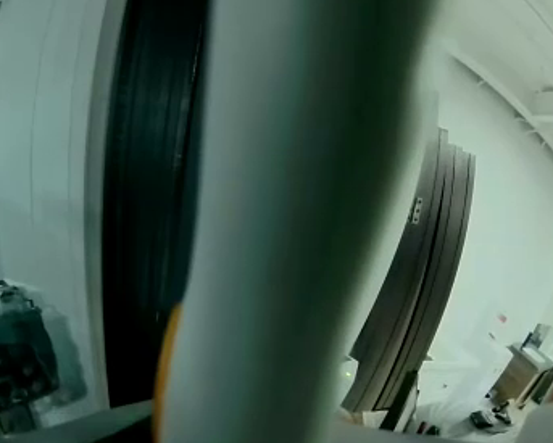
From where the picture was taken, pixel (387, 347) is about 72.6 cm away.
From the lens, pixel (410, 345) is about 75.9 cm away.
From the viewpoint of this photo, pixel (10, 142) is 23.5 cm away.
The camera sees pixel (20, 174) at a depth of 24.5 cm.
